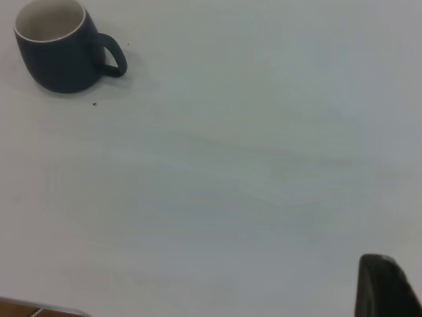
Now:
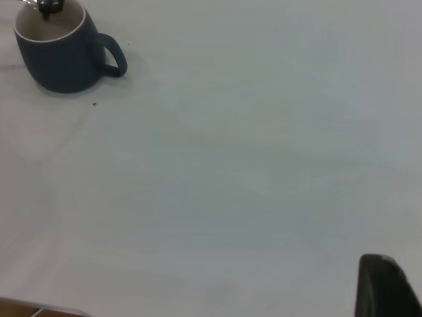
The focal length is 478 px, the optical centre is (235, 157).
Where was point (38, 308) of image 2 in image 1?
[38, 308]
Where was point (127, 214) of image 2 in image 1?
[126, 214]
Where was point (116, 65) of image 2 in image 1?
[116, 64]
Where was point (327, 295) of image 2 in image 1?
[327, 295]
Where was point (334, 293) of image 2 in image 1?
[333, 293]
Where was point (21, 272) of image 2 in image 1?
[21, 272]
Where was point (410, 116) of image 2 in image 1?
[410, 116]
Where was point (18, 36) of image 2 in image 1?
[18, 36]
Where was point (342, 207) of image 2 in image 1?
[342, 207]
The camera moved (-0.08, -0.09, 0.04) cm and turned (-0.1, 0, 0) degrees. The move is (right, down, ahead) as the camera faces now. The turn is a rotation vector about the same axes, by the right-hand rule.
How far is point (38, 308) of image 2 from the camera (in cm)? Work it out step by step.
Same point in image 1: (38, 308)
Lens distortion: small
Corrected for the turn = (38, 308) rotated by (0.1, 0, 0) degrees = (38, 307)
Parallax in y = 307 - 308 = -1 px, too small to triangulate
Depth by eye ~ 45.7 cm
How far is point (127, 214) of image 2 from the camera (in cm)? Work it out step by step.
Same point in image 1: (126, 214)
Lens distortion: small
Corrected for the turn = (126, 214) rotated by (0.1, 0, 0) degrees = (126, 213)
Parallax in x = 126 - 127 = -1 px, too small to triangulate
Depth by eye ~ 50.0 cm
